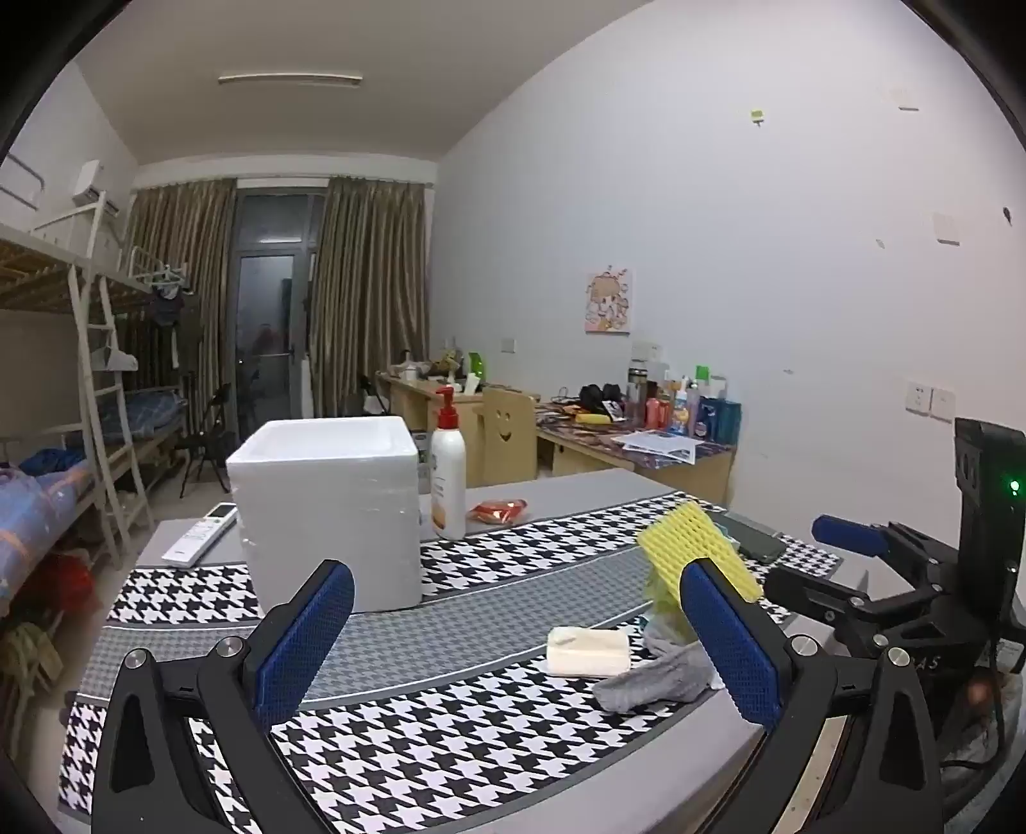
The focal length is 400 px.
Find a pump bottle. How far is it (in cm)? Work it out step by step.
Pixel: (448, 468)
Edges: (446, 384), (449, 539)
Size in the image = √((449 − 446)² + (539 − 384)²) = 155 px
Physical size ≈ 20.3 cm
Distance = focal length × physical size / size in the image = 400 × 20.3 / 155 = 52.4 cm
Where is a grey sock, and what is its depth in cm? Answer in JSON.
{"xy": [660, 680], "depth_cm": 24.2}
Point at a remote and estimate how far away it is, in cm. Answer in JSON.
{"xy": [200, 536], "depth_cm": 39.2}
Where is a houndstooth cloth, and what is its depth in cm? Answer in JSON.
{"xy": [448, 725], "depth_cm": 22.9}
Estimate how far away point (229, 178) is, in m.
2.384
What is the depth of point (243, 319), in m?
3.056
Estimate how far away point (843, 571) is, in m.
0.409
